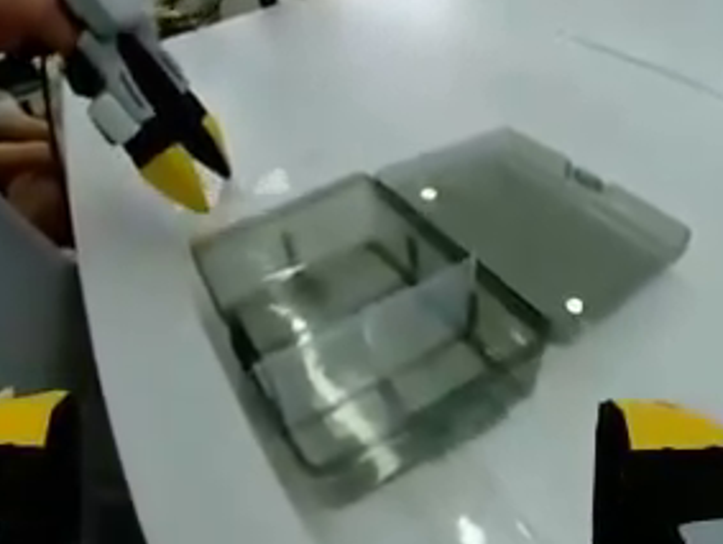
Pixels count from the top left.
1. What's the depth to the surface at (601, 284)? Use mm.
Approximately 255 millimetres.
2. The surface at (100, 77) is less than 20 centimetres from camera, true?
No.
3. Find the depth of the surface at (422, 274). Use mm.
Approximately 302 millimetres.
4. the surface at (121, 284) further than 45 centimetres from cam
No.
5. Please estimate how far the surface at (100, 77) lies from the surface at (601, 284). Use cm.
Approximately 29.5 centimetres.
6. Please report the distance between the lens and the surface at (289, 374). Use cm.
Approximately 23.3 centimetres.
